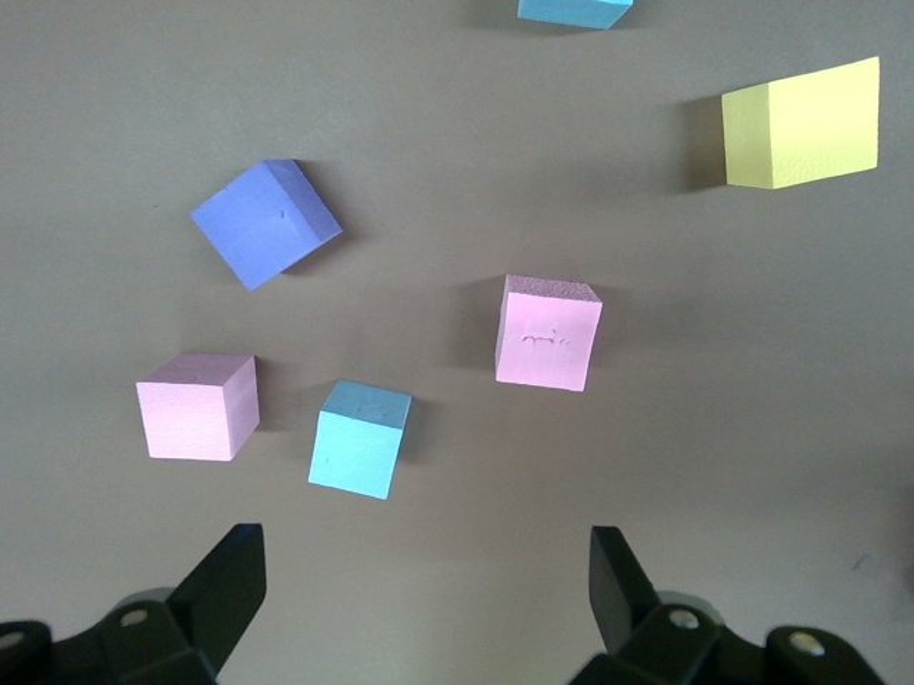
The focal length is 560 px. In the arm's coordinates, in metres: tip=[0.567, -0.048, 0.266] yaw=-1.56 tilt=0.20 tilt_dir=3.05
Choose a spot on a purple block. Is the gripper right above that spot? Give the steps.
Purple block: at (267, 220)
Where the gripper would land: (454, 327)
Gap right in the image ≈ -0.113 m
Gap up in the image ≈ 0.086 m
Image right, in the arm's axes = (cos(yaw), sin(yaw)) = (cos(-1.56), sin(-1.56)) = (0.011, -1.000)
Image up, in the arm's axes = (-sin(yaw), cos(yaw)) = (1.000, 0.011)
Move = gap right · image right + gap up · image up = -0.113 · (0.011, -1.000) + 0.086 · (1.000, 0.011) = (0.085, 0.114) m
New position = tip + move = (0.567, -0.048) + (0.085, 0.114) = (0.652, 0.066) m
Distance to move = √(0.085² + 0.114²) = 0.142 m
Lined up (within 0.02 m)? 0.142 ≥ 0.02, so no
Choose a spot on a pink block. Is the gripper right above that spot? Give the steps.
Pink block: at (550, 317)
Where the gripper would land: (454, 327)
Gap right in the image ≈ 0.064 m
Gap up in the image ≈ 0.022 m
Image right, in the arm's axes = (cos(yaw), sin(yaw)) = (cos(-1.56), sin(-1.56)) = (0.011, -1.000)
Image up, in the arm's axes = (-sin(yaw), cos(yaw)) = (1.000, 0.011)
Move = gap right · image right + gap up · image up = 0.064 · (0.011, -1.000) + 0.022 · (1.000, 0.011) = (0.023, -0.064) m
New position = tip + move = (0.567, -0.048) + (0.023, -0.064) = (0.590, -0.112) m
Distance to move = √(0.023² + (-0.064)²) = 0.068 m
Lined up (within 0.02 m)? 0.068 ≥ 0.02, so no
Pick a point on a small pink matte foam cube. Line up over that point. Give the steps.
Small pink matte foam cube: at (197, 400)
Where the gripper would land: (454, 327)
Gap right in the image ≈ -0.177 m
Gap up in the image ≈ -0.035 m
Image right, in the arm's axes = (cos(yaw), sin(yaw)) = (cos(-1.56), sin(-1.56)) = (0.011, -1.000)
Image up, in the arm's axes = (-sin(yaw), cos(yaw)) = (1.000, 0.011)
Move = gap right · image right + gap up · image up = -0.177 · (0.011, -1.000) + (-0.035) · (1.000, 0.011) = (-0.037, 0.177) m
New position = tip + move = (0.567, -0.048) + (-0.037, 0.177) = (0.530, 0.129) m
Distance to move = √((-0.037)² + 0.177²) = 0.181 m
Lined up before the move (within 0.02 m)? 0.181 ≥ 0.02, so no
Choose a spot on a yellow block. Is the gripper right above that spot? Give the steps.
Yellow block: at (801, 129)
Where the gripper would land: (454, 327)
Gap right in the image ≈ 0.205 m
Gap up in the image ≈ 0.135 m
Image right, in the arm's axes = (cos(yaw), sin(yaw)) = (cos(-1.56), sin(-1.56)) = (0.011, -1.000)
Image up, in the arm's axes = (-sin(yaw), cos(yaw)) = (1.000, 0.011)
Move = gap right · image right + gap up · image up = 0.205 · (0.011, -1.000) + 0.135 · (1.000, 0.011) = (0.137, -0.204) m
New position = tip + move = (0.567, -0.048) + (0.137, -0.204) = (0.704, -0.252) m
Distance to move = √(0.137² + (-0.204)²) = 0.246 m
Lined up (within 0.02 m)? 0.246 ≥ 0.02, so no
